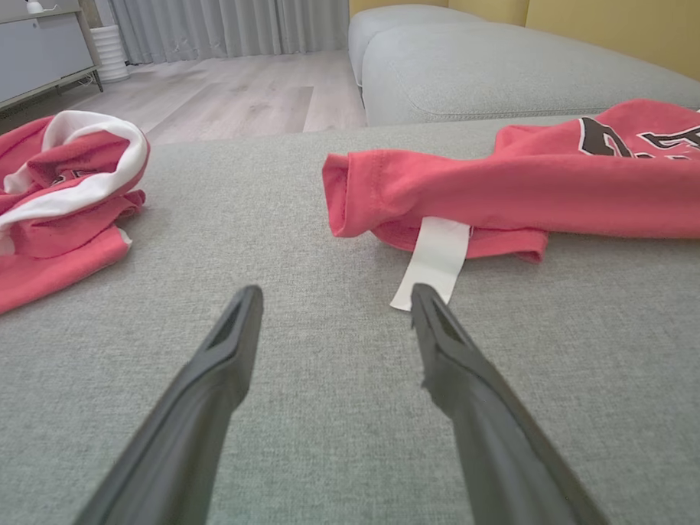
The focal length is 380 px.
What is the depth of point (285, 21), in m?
3.20
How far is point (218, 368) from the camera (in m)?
0.07
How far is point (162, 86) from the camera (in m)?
2.50
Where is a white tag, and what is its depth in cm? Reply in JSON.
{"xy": [435, 262], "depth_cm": 19.6}
